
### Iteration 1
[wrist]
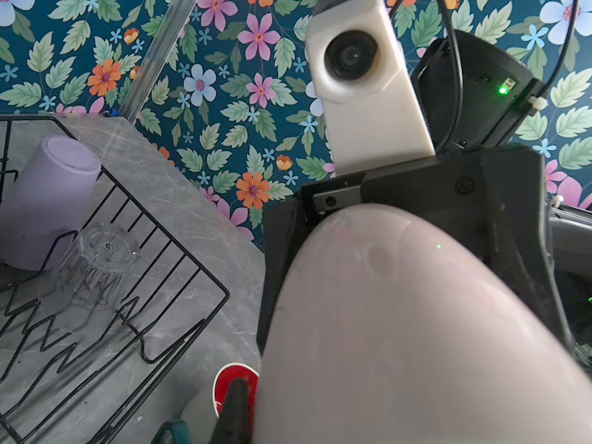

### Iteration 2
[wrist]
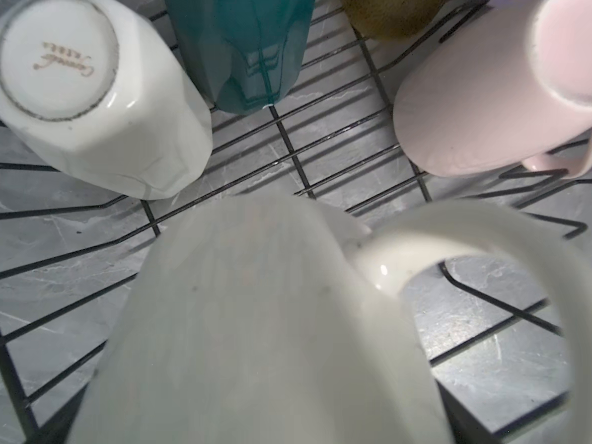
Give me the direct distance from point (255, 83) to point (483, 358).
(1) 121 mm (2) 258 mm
2
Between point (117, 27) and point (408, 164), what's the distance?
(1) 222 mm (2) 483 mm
1
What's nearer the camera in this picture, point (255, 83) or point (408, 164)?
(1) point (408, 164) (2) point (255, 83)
2
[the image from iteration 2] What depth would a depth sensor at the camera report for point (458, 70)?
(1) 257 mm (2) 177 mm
2
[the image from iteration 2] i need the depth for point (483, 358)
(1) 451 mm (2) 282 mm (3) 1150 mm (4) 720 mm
2
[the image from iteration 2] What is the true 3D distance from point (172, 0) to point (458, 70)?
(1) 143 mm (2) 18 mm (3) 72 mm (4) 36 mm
1
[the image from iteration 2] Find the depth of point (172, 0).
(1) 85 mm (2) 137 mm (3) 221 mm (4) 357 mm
2
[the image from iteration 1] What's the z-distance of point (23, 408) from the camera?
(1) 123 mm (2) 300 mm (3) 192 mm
2
